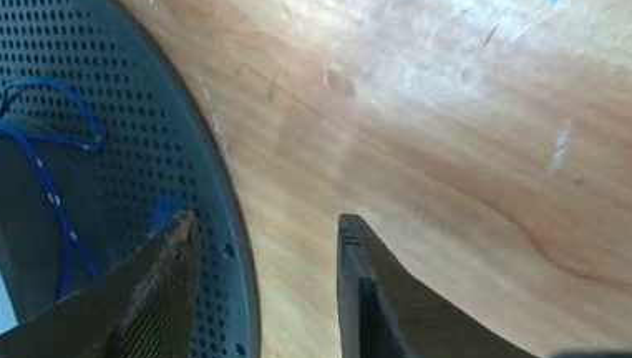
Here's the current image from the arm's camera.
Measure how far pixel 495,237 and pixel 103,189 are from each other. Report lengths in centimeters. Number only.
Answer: 12.7
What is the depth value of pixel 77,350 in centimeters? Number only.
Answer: 7.8
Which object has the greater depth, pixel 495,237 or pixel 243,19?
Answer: pixel 243,19
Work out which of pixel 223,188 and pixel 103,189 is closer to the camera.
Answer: pixel 223,188
